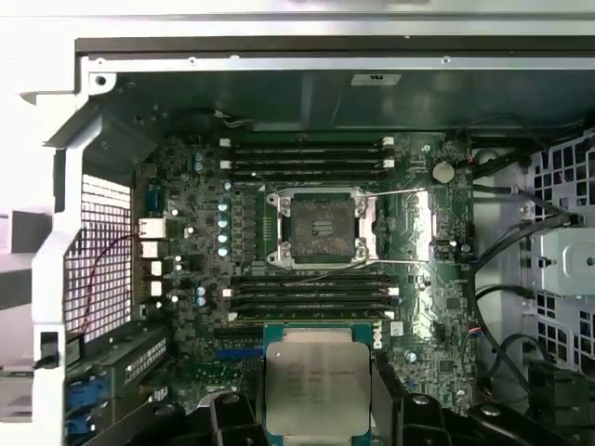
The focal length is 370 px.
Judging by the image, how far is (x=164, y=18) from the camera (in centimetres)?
19.8

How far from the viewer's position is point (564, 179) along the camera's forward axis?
0.313 m

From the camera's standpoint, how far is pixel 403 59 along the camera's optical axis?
198mm

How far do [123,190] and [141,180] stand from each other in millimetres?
32

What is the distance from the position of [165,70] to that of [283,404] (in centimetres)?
17.7

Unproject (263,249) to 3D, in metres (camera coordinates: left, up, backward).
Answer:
(0.030, -0.021, -0.344)

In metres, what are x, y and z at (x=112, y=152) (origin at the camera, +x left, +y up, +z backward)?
(0.125, 0.051, -0.250)

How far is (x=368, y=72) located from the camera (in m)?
0.204

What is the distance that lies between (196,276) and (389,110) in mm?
222

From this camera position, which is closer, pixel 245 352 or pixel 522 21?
pixel 522 21

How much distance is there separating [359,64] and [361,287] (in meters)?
0.205

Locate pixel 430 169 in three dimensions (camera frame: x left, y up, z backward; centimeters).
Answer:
(-12.8, 5.4, -34.7)

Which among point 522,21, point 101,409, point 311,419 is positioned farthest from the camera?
point 101,409

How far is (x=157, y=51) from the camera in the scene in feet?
0.649

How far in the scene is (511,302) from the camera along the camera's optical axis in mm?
356

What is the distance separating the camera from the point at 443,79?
0.218 m

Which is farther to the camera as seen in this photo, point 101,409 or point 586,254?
point 586,254

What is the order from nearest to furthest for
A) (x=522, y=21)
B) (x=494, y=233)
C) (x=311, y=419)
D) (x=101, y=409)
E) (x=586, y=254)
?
(x=311, y=419) → (x=522, y=21) → (x=101, y=409) → (x=586, y=254) → (x=494, y=233)

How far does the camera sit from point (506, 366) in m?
0.342

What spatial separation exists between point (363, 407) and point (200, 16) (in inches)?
8.26

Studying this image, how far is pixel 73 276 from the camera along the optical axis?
0.711 feet

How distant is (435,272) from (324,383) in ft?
0.751

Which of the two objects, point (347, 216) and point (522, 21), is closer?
point (522, 21)
